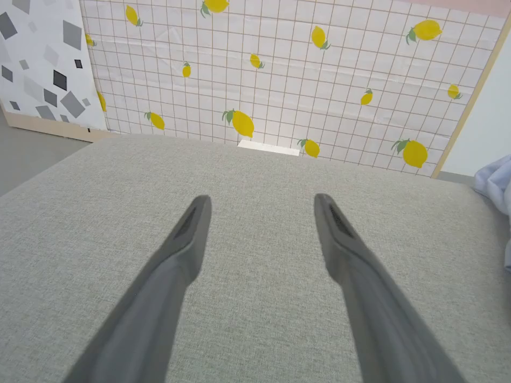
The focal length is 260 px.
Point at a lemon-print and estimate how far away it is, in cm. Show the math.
Position in the image: (425, 31)
Edges: (406, 37), (439, 26)
Size in the image = sqrt((439 - 406)^2 + (37 - 26)^2) = 35 px
Real size: about 8.8 cm
Distance from the camera = focal length * real size / size in the image = 260 * 8.8 / 35 = 65.4 cm
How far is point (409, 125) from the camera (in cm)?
82.6
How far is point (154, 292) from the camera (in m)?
0.07
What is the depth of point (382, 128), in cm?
85.0
